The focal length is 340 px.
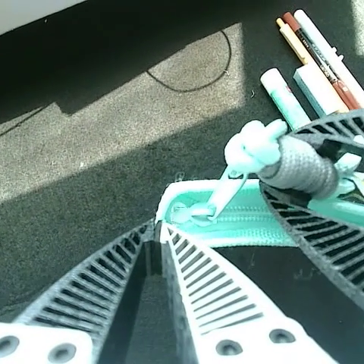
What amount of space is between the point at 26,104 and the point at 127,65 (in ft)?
0.355

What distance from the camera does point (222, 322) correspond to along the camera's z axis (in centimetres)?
8.4

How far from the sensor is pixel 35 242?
325mm

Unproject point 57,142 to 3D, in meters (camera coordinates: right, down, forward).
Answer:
(-0.123, -0.039, 0.340)

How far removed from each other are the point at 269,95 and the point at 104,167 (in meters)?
0.176

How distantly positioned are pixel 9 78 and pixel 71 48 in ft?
0.231

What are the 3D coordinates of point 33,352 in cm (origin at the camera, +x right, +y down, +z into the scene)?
(-3.0, 3.4, 6.9)

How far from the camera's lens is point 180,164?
331 millimetres

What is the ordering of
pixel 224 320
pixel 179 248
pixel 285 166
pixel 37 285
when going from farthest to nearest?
1. pixel 37 285
2. pixel 285 166
3. pixel 179 248
4. pixel 224 320

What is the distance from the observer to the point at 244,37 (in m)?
0.347

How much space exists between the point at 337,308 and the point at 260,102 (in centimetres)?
20.0

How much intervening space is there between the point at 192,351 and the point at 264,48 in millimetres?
327

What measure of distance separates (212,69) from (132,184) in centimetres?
13.9

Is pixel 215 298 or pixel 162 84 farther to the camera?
pixel 162 84

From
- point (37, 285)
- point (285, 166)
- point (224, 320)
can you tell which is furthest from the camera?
point (37, 285)

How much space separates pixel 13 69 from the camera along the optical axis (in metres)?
0.353

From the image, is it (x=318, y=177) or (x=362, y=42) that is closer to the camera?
(x=318, y=177)

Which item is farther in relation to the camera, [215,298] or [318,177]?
[318,177]

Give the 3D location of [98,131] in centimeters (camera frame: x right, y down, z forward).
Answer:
(-8.3, -5.0, 34.0)

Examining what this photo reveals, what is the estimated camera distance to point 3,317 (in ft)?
1.036

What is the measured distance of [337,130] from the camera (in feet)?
0.607

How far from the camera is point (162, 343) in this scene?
305mm

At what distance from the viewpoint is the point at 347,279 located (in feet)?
0.478
